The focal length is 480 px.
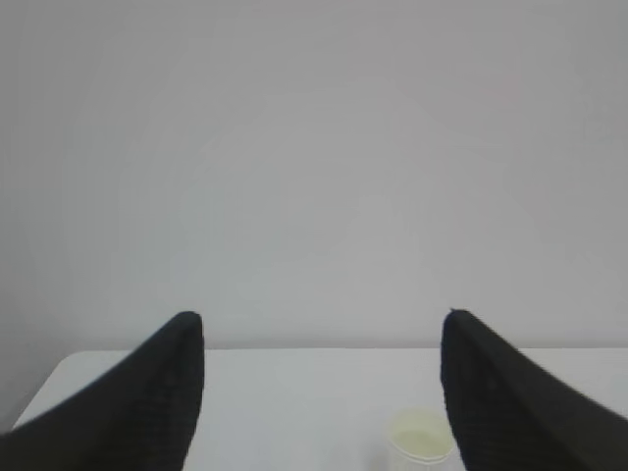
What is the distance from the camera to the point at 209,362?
0.714 metres

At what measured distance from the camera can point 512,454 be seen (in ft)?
0.268

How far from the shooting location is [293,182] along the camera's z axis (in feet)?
2.165

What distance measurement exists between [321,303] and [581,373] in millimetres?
394

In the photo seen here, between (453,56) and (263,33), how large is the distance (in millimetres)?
235

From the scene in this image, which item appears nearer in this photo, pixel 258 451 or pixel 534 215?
pixel 258 451

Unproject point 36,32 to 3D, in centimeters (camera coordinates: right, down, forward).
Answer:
(-32.3, -21.7, 56.7)

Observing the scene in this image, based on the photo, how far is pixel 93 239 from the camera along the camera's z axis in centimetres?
67.9

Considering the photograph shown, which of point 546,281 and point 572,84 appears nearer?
point 572,84

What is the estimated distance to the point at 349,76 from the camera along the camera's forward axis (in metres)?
0.604

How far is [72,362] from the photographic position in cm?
71.1

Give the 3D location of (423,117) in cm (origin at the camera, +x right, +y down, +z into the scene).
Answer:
(14.2, -13.3, 62.9)

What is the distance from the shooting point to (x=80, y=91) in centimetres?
59.5

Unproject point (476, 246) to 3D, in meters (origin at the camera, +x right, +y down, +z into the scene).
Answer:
(0.239, 0.040, 0.713)

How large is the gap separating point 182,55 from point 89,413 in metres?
0.573

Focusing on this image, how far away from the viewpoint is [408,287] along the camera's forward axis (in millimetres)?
740

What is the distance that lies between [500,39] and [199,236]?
0.470 m

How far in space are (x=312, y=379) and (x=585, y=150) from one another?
19.21 inches

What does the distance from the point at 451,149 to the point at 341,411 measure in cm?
37.4

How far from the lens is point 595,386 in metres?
0.691

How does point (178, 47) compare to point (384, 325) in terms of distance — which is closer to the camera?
point (178, 47)
